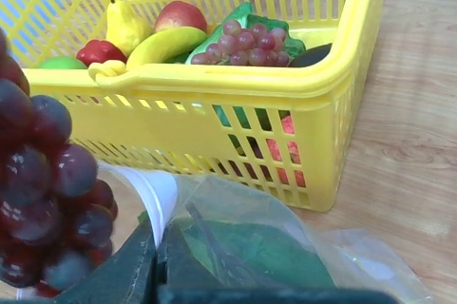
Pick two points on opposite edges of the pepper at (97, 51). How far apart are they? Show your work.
True size ≈ 6.0 cm
Opposite edges: (76, 54), (119, 49)
Size in the image = √((119 - 76)² + (54 - 49)²) = 43 px
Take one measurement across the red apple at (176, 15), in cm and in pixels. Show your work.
True size ≈ 6.2 cm
Opposite edges: (157, 16), (203, 15)
Size in the image = √((203 - 157)² + (16 - 15)²) = 46 px
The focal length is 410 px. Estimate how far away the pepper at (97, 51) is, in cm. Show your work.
Depth = focal length × true size / size in the image = 410 × 6.0 / 43 = 57.2 cm
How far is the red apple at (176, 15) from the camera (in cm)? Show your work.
Depth = focal length × true size / size in the image = 410 × 6.2 / 46 = 55.3 cm
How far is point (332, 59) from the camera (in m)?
0.197
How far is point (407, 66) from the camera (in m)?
0.455
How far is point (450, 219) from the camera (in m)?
0.364
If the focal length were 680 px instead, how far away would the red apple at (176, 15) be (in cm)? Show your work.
Depth = focal length × true size / size in the image = 680 × 6.2 / 46 = 91.7 cm
